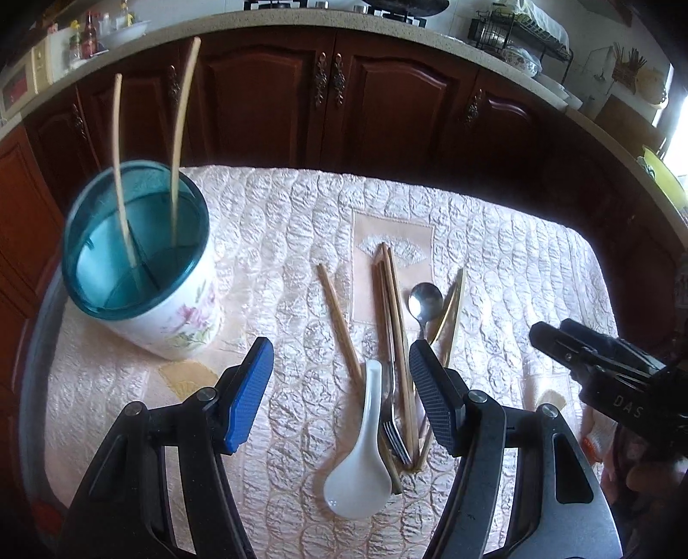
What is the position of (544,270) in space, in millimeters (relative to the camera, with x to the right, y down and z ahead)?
(314, -17, 318)

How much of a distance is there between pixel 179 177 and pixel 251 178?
13.3cm

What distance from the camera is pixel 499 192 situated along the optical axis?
852mm

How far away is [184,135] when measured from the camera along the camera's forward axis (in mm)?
595

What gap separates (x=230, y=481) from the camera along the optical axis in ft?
0.50

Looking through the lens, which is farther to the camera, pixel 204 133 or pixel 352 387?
pixel 204 133

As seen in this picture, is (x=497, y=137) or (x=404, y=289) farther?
(x=497, y=137)

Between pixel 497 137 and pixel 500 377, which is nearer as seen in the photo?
pixel 500 377

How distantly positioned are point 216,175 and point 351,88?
1.630ft

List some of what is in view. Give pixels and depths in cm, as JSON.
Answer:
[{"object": "white soup spoon", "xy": [361, 465], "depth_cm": 17.9}, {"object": "quilted tablecloth", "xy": [495, 258], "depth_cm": 31.5}, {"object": "floral utensil holder", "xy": [172, 310], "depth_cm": 13.8}]

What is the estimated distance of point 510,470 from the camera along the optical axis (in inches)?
6.83

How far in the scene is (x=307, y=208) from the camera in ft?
0.96

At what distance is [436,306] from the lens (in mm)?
270

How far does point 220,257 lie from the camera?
0.27 m

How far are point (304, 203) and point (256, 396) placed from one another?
24.1cm

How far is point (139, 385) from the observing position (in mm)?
182

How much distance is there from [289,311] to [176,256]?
4.90 inches

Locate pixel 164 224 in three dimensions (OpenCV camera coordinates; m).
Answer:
(-0.143, -0.046, 0.178)
